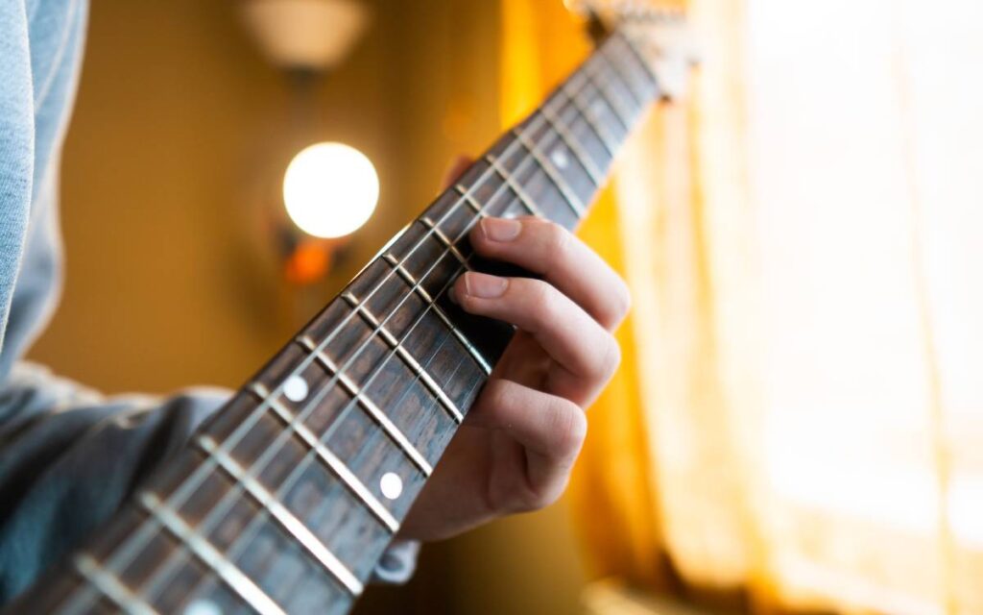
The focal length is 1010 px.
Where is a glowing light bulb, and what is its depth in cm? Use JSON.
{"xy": [330, 189], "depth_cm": 99.3}
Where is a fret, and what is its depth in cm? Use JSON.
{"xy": [284, 517], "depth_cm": 23.6}
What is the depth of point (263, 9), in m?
1.034
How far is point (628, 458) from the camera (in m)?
0.674
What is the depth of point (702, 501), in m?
0.606
